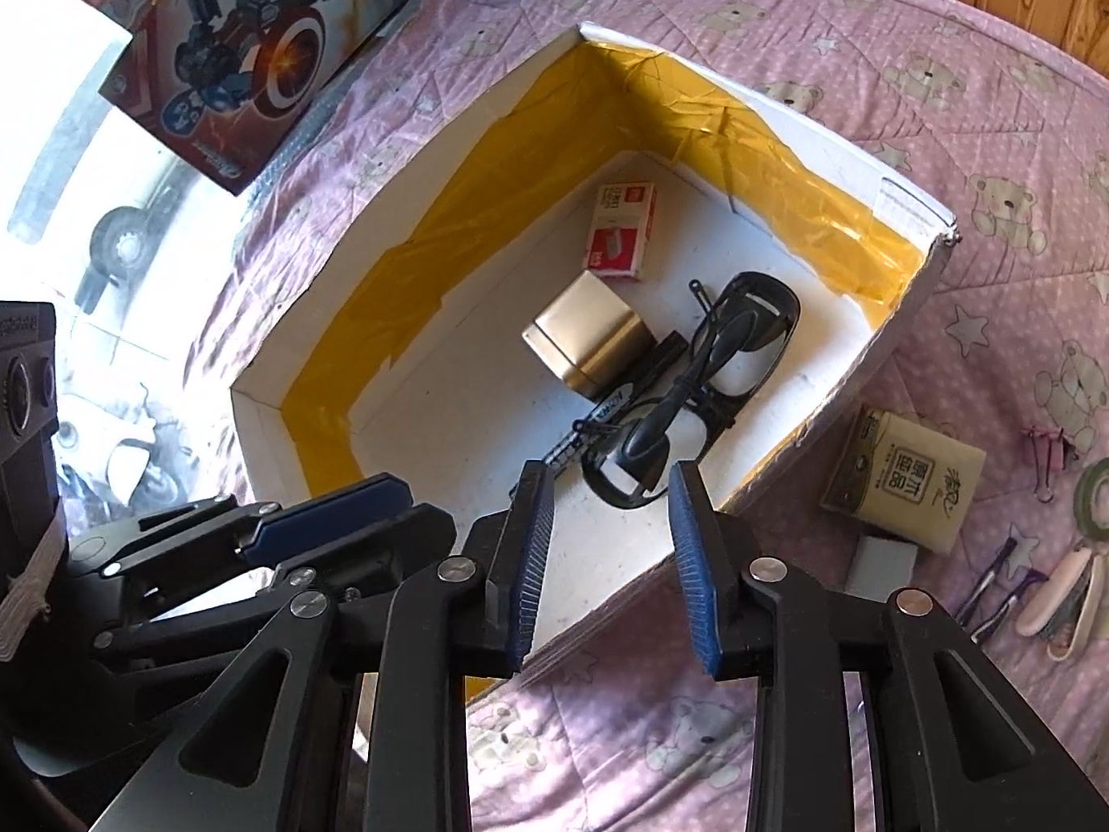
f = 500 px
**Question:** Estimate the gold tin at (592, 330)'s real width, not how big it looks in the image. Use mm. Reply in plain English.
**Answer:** The gold tin at (592, 330) has a width of 52 mm.

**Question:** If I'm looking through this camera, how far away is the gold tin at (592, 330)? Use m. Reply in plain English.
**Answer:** In this image, the depth of the gold tin at (592, 330) is roughly 0.253 m.

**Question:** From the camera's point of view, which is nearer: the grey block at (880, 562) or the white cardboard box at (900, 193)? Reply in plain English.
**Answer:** In this photo, of the grey block at (880, 562) and the white cardboard box at (900, 193), the one closer to the camera is the white cardboard box.

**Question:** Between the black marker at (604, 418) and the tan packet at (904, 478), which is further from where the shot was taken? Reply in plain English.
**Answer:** Between the tan packet at (904, 478) and the black marker at (604, 418), the greater distance from the camera belongs to the black marker.

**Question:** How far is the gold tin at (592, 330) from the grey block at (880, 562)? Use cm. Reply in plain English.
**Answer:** The segment joining the gold tin at (592, 330) and the grey block at (880, 562) has a length of 18.8 cm.

